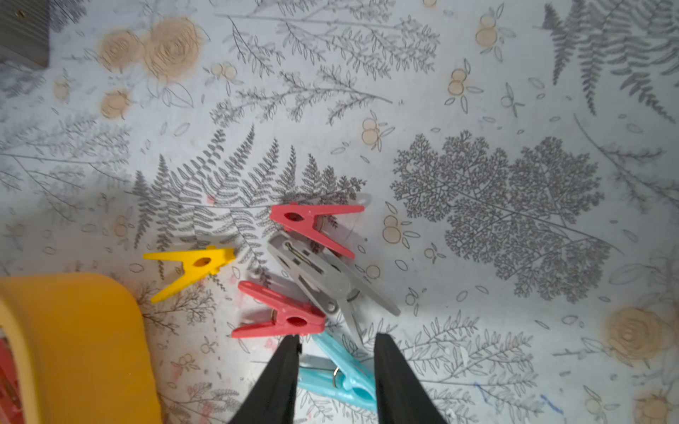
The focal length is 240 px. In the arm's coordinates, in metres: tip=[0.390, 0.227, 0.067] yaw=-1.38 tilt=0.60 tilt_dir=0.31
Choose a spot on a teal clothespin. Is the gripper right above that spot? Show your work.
Teal clothespin: at (346, 375)
Spot straight below the gripper: (343, 316)
Gap right in the picture: about 0.002 m
Gap up in the picture: about -0.029 m
Picture right, in the arm's axes = (cos(yaw), sin(yaw)) = (cos(-1.38), sin(-1.38)) = (0.190, -0.982)
Picture up, in the arm's axes = (-sin(yaw), cos(yaw)) = (0.982, 0.190)
Move = gap right * picture right + gap up * picture up = 0.002 * (0.190, -0.982) + (-0.029) * (0.982, 0.190) = (-0.028, -0.007) m
Goal = tip + move = (0.390, 0.227) + (-0.028, -0.007) = (0.362, 0.220) m
Distance to move = sqrt((-0.028)^2 + (-0.007)^2) = 0.029 m
Lined up (within 0.02 m)? 0.029 >= 0.02, so no
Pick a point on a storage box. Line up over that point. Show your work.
Storage box: at (73, 330)
Spot straight below the gripper: (343, 316)
Gap right in the picture: about -0.125 m
Gap up in the picture: about 0.000 m
Picture right, in the arm's axes = (cos(yaw), sin(yaw)) = (cos(-1.38), sin(-1.38)) = (0.190, -0.982)
Picture up, in the arm's axes = (-sin(yaw), cos(yaw)) = (0.982, 0.190)
Move = gap right * picture right + gap up * picture up = -0.125 * (0.190, -0.982) + 0.000 * (0.982, 0.190) = (-0.024, 0.123) m
Goal = tip + move = (0.390, 0.227) + (-0.024, 0.123) = (0.366, 0.350) m
Distance to move = sqrt((-0.024)^2 + 0.123^2) = 0.125 m
Lined up to begin with (within 0.02 m)? 0.125 >= 0.02, so no
